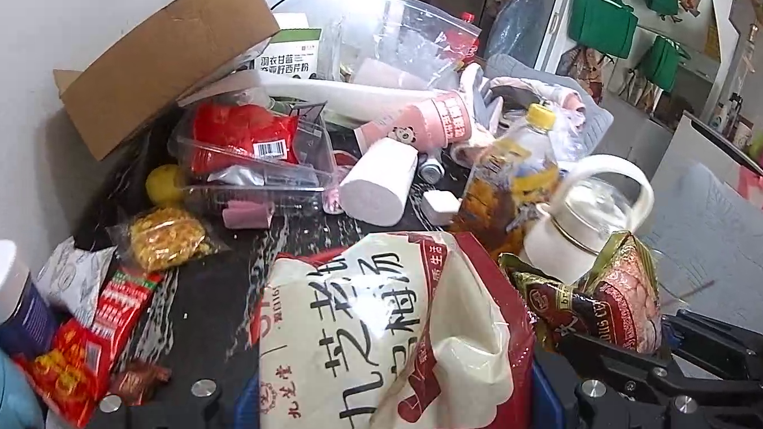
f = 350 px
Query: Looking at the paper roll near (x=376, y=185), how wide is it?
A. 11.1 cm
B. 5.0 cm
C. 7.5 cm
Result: C.
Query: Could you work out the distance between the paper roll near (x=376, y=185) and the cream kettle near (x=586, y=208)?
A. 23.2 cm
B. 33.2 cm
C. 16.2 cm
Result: A.
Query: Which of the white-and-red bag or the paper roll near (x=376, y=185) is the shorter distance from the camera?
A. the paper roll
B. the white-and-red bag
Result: B.
